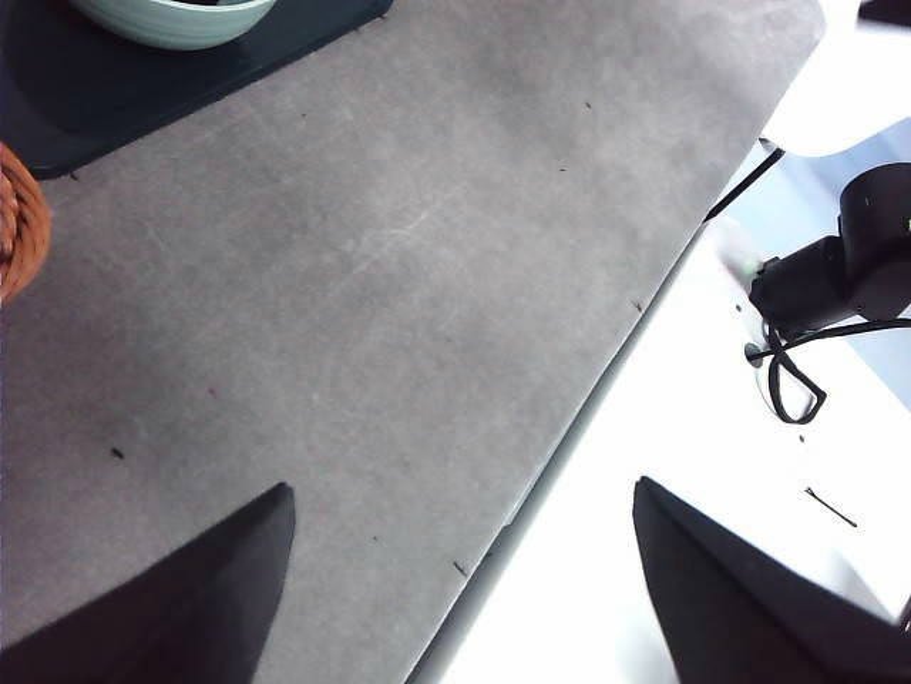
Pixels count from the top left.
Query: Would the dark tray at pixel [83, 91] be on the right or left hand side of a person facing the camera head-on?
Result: right
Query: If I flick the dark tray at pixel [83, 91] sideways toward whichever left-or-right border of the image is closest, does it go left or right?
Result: left
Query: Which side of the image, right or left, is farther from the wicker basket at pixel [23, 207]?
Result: right
